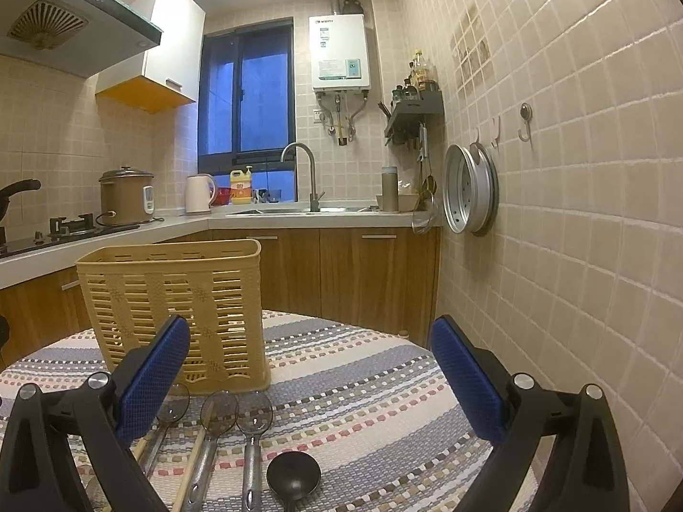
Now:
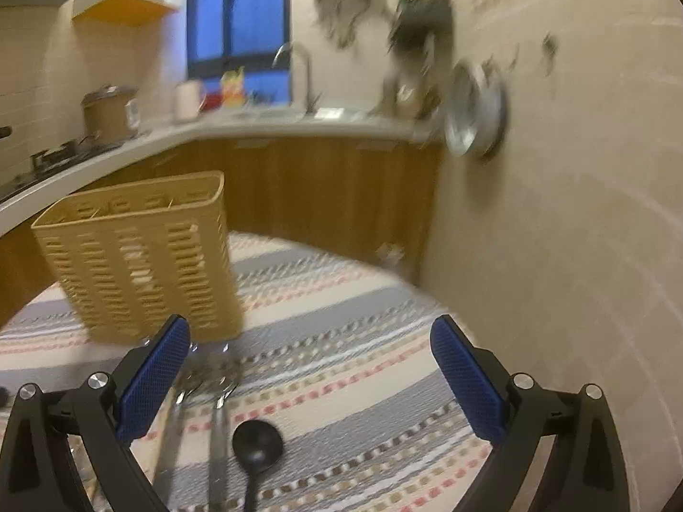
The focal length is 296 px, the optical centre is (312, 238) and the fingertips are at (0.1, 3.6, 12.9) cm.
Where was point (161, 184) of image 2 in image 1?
[197, 244]
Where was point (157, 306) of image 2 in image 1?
[192, 353]
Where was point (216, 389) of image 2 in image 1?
[248, 431]
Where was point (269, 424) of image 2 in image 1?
[305, 454]
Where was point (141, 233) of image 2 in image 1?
[189, 278]
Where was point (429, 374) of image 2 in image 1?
[451, 408]
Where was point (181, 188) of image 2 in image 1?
[218, 248]
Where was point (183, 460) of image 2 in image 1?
[214, 494]
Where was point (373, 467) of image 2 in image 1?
[410, 489]
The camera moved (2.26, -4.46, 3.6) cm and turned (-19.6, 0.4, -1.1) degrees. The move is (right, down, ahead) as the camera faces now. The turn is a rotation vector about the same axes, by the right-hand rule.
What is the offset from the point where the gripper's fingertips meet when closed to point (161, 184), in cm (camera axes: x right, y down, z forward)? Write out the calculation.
In image 1: (197, 244)
Lens distortion: too large to triangulate
Depth ≈ 25.4 cm
Right of the camera ≈ -14.5 cm
Down from the camera ≈ -5.2 cm
Offset = (right, down, depth) - fingertips = (-14.5, -5.2, 25.4) - (0.1, 3.6, 12.9) = (-14.6, -8.8, 12.5) cm
If I closed now, would that point be between the fingertips? no
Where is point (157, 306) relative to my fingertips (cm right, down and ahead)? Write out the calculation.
In image 1: (192, 353)
Lens distortion: too large to triangulate
Depth ≈ 23.9 cm
Right of the camera ≈ -14.2 cm
Down from the camera ≈ 6.2 cm
Offset = (right, down, depth) - fingertips = (-14.2, 6.2, 23.9) - (0.1, 3.6, 12.9) = (-14.3, 2.6, 11.0) cm
If I closed now, would that point be between the fingertips? no
